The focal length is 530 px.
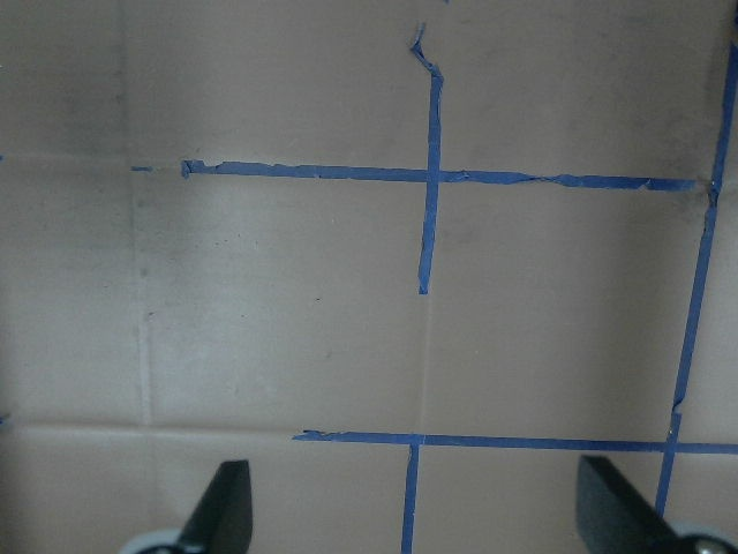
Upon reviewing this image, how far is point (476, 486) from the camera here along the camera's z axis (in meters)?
0.50

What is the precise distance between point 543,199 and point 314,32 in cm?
22.9

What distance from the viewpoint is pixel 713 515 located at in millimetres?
508

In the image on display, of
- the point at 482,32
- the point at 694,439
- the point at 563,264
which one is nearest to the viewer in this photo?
the point at 482,32

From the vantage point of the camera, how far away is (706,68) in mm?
424

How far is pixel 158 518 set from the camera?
0.51 metres

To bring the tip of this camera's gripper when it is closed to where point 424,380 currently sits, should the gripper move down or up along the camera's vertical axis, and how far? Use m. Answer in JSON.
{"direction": "down", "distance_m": 0.036}

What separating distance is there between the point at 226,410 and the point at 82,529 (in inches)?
7.60

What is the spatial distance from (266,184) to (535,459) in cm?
34.8

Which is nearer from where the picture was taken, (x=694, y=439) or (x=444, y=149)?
(x=444, y=149)

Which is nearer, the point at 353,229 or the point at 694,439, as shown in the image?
the point at 353,229

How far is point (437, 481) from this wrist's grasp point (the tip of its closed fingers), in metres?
0.37

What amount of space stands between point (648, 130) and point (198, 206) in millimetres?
376

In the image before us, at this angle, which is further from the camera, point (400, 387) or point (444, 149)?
point (400, 387)

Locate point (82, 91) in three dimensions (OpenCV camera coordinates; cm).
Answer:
(-23.6, -14.6, 42.7)

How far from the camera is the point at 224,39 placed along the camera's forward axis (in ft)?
1.38

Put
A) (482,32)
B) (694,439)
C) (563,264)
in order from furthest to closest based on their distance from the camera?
1. (694,439)
2. (563,264)
3. (482,32)

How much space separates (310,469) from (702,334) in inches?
14.73

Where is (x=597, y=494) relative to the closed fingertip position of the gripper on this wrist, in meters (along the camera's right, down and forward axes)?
(0.044, -0.005, -0.028)

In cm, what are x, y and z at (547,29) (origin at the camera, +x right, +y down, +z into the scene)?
(13.4, -19.1, 41.8)

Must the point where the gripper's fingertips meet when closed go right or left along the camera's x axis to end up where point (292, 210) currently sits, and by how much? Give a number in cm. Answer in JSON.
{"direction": "left", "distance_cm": 8.1}

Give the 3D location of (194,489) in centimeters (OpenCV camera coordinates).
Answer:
(-17.1, 20.4, 50.2)

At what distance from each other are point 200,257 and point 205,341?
75mm

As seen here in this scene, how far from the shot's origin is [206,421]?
48.7cm

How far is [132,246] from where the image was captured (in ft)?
1.49

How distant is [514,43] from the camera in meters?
0.42

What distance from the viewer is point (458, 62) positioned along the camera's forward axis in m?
0.42
